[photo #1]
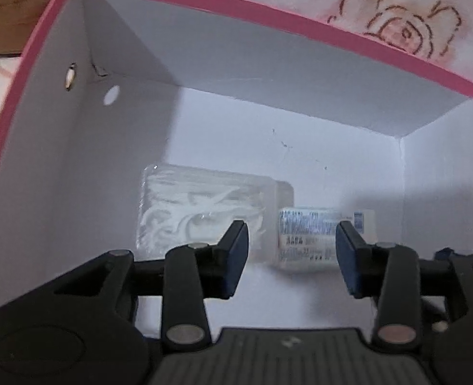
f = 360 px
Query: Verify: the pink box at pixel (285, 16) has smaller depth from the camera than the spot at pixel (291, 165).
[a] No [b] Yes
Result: [b]
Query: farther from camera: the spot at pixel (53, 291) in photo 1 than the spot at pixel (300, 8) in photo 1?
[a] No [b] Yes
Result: [a]
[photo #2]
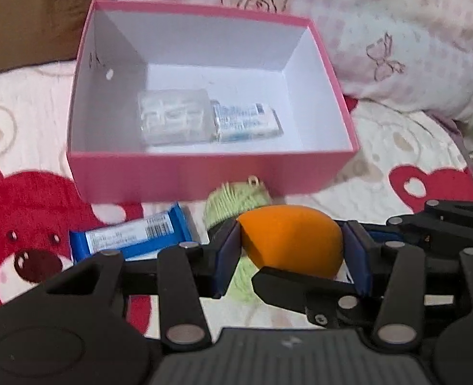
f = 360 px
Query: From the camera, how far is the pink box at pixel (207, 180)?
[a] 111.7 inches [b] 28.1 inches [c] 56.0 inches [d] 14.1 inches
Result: [d]
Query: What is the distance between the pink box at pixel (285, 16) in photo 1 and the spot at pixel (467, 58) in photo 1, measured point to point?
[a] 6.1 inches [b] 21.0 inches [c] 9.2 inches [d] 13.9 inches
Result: [a]
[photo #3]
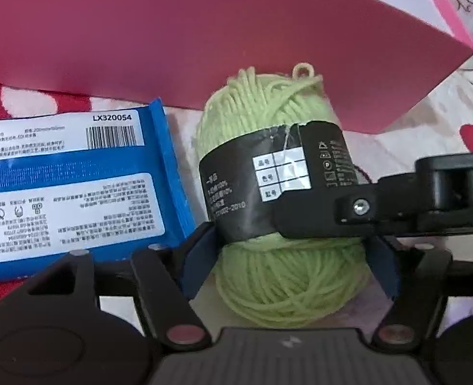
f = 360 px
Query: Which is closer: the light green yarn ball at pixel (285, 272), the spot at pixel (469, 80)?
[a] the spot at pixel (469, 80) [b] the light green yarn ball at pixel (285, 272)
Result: [b]
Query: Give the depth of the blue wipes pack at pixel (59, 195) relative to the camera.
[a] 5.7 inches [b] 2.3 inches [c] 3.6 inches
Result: [a]
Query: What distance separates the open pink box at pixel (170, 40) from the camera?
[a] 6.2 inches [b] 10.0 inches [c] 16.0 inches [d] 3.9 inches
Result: [a]
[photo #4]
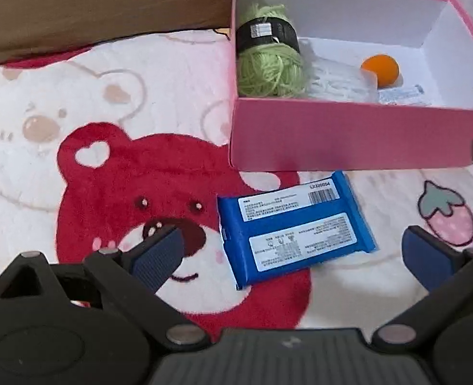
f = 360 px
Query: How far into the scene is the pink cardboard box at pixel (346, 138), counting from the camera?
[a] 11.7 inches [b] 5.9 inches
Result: [a]
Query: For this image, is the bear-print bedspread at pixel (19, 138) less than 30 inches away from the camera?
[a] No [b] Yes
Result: [b]
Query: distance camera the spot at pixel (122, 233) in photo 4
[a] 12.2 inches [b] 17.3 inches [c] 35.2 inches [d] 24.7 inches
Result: [a]
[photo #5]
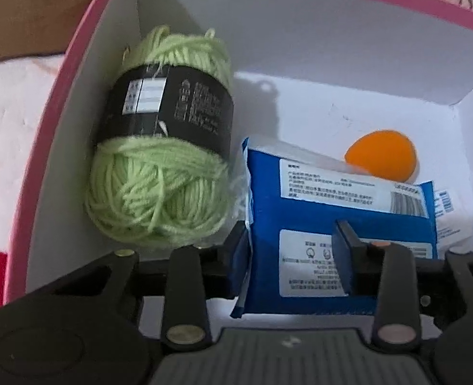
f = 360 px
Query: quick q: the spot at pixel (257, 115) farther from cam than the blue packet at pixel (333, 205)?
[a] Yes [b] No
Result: [a]
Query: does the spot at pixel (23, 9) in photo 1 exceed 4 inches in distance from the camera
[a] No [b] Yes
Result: [b]
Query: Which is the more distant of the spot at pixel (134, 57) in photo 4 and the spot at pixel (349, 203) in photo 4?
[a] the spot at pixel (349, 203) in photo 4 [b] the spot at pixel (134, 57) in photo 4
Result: [b]
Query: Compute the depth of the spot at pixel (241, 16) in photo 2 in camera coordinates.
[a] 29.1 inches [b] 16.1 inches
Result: [b]
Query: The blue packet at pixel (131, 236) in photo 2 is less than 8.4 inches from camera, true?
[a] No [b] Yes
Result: [a]
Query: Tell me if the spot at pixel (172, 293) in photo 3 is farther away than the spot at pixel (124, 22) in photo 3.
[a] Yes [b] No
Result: [b]
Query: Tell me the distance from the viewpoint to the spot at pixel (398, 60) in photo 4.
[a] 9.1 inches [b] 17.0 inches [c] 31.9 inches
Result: [b]
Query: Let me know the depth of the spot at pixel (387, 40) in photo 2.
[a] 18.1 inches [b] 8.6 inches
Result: [a]
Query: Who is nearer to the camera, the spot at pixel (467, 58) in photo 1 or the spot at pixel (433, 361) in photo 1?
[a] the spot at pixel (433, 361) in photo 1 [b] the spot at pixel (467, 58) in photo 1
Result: [a]
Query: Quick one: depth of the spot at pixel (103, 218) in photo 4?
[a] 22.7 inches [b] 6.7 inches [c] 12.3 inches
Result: [c]
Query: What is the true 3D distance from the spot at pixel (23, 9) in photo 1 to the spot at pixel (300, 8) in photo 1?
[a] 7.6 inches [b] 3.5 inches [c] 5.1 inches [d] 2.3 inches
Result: [a]
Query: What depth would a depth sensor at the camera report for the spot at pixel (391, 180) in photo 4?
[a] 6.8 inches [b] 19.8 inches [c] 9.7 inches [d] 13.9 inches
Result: [d]
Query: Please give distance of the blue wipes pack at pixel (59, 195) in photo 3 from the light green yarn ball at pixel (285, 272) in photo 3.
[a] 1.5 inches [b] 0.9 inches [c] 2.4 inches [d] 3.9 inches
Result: [d]
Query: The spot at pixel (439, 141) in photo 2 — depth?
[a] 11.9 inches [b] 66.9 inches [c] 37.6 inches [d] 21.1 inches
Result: [d]
